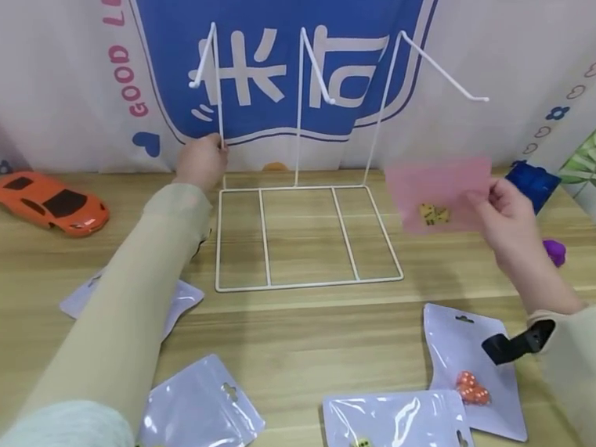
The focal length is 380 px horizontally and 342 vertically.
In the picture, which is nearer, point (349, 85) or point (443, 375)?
point (443, 375)

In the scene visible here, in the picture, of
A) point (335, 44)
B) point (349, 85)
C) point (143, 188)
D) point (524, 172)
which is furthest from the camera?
point (524, 172)

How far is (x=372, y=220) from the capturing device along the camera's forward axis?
0.600 metres

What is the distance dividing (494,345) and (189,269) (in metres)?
0.380

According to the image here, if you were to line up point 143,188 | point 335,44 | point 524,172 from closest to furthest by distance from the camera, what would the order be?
point 335,44 → point 143,188 → point 524,172

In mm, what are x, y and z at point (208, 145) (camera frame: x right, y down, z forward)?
(-121, -116, 502)

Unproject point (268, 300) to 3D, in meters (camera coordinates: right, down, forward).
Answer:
(-0.038, 0.109, 0.491)

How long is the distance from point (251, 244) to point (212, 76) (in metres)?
0.262

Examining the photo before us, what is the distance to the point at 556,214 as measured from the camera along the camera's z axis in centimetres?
62.7

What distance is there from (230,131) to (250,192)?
0.374ft

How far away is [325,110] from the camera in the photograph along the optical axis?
56.2 centimetres

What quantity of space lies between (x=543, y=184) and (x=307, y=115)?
0.439 m

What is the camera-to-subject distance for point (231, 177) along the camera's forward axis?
641 mm

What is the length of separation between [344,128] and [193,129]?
235 millimetres

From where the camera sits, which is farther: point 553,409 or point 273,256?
point 273,256

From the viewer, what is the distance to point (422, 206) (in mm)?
446

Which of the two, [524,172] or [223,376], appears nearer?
[223,376]

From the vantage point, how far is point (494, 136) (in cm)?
60.8

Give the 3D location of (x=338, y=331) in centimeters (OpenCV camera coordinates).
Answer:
(4.9, 14.5, 46.7)

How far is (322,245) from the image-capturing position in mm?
559

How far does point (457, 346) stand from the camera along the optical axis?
456 mm

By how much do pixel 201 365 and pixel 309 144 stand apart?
39.8cm

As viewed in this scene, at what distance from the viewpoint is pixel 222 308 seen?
1.571 feet
